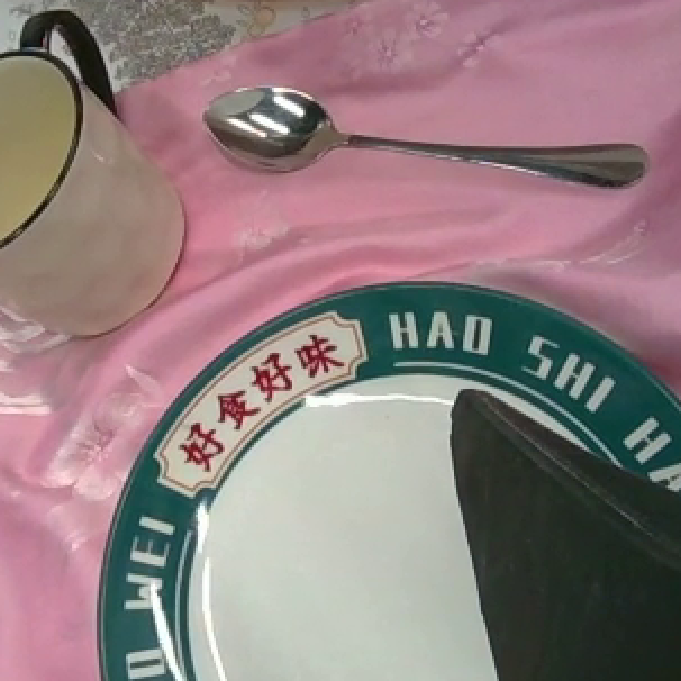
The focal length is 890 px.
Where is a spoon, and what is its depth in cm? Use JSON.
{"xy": [282, 131], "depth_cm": 35.7}
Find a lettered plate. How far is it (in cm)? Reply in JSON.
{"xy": [297, 666], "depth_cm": 27.9}
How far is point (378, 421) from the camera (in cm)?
29.9
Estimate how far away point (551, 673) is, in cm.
10.4
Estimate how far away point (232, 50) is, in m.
0.37
